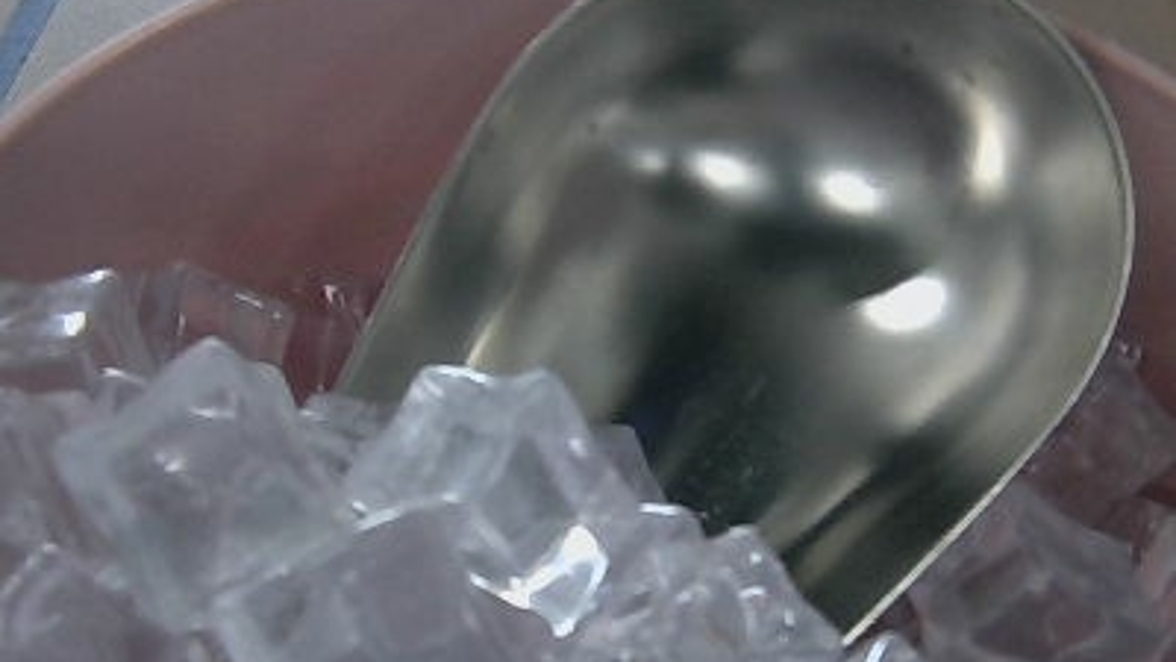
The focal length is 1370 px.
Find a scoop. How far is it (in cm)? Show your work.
Pixel: (795, 198)
Opposite edges: (579, 4), (1128, 273)
Span in the image = sqrt((1128 - 579)^2 + (273 - 4)^2) = 611 px
Real span ≈ 9.0 cm
Distance = focal length * real span / span in the image = 1370 * 9.0 / 611 = 20.2 cm
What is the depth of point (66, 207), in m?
0.205
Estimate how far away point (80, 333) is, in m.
0.191
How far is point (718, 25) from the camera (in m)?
0.207
